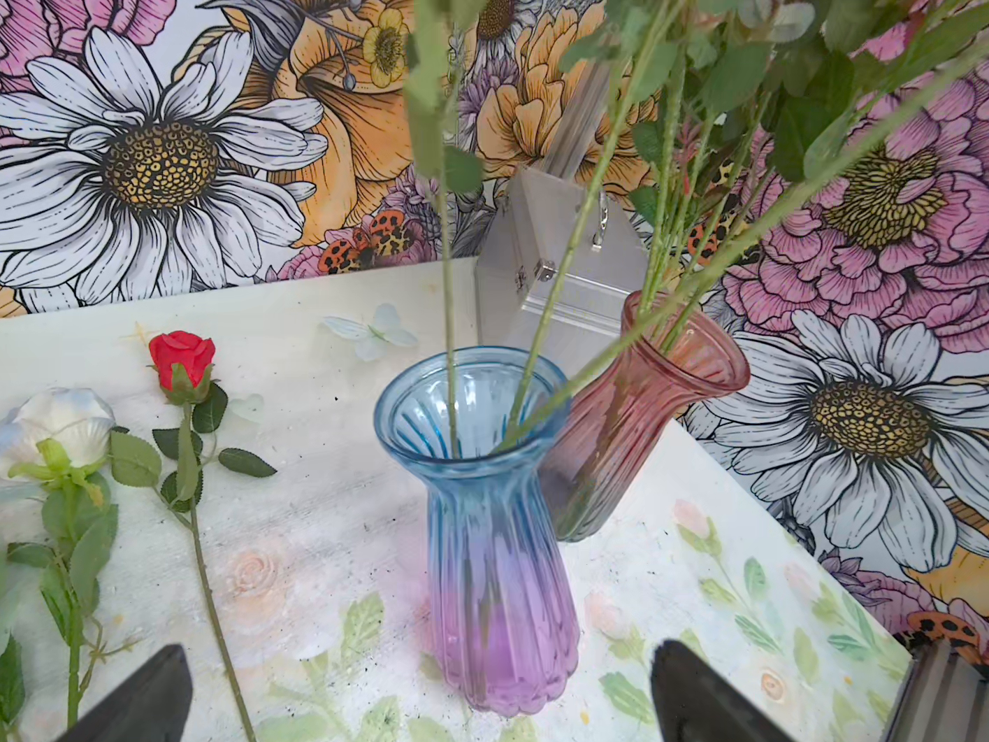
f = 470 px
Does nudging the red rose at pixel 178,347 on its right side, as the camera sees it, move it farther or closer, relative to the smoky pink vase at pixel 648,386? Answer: Farther
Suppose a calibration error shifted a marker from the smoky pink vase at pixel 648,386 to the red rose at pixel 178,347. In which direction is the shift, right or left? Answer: Left
